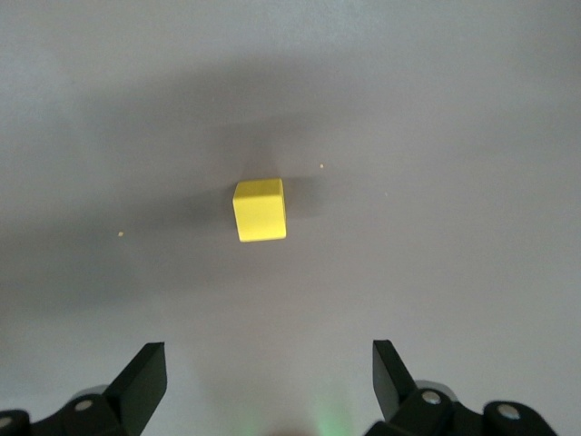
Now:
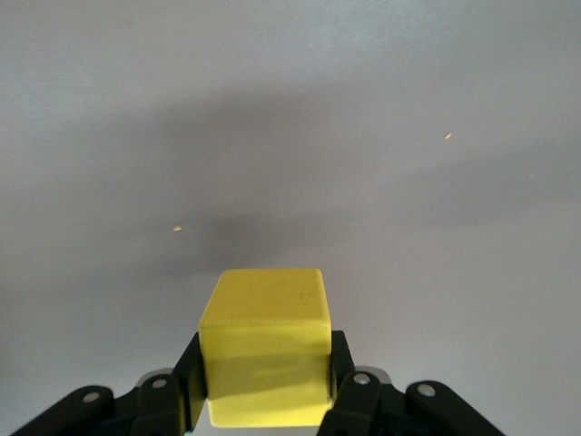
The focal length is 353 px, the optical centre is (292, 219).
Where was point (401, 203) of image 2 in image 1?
[296, 207]
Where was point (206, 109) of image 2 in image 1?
[144, 140]
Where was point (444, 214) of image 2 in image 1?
[329, 215]
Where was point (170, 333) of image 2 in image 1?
[127, 309]
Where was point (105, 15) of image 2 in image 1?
[62, 72]
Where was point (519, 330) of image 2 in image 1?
[396, 300]
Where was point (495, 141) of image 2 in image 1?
[359, 163]
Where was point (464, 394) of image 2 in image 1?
[361, 351]
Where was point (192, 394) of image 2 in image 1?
on the gripper
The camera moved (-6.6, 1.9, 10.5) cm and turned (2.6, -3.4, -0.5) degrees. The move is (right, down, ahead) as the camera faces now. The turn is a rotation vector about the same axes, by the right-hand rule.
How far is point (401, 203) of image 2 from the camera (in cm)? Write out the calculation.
In image 1: (296, 207)
Lens distortion: small
With the camera's turn undone = (296, 207) rotated by (-2.6, 3.4, 0.5) degrees = (317, 223)
Disparity in x = 317 − 401 = -84 px
Pixels from centre = 317 − 292 = 25 px
Depth = (focal length × move right − pixels from centre × move ahead) ÷ disparity = (353 × (-6.6) − 25 × 10.5) ÷ (-84) = (-2329.8 − 262.5) ÷ (-84) = -2592.3 ÷ (-84) = 30.9 cm
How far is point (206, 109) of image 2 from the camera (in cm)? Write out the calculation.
In image 1: (144, 140)
Lens distortion: small
With the camera's turn undone = (144, 140) rotated by (-2.6, 3.4, 0.5) degrees = (170, 157)
Disparity in y = 157 − 109 = 48 px
Pixels from centre = 157 − 219 = -62 px
Depth = (focal length × move down − pixels from centre × move ahead) ÷ disparity = (353 × 1.9 − (-62) × 10.5) ÷ 48 = (670.7 − (-651)) ÷ 48 = 1321.7 ÷ 48 = 27.5 cm
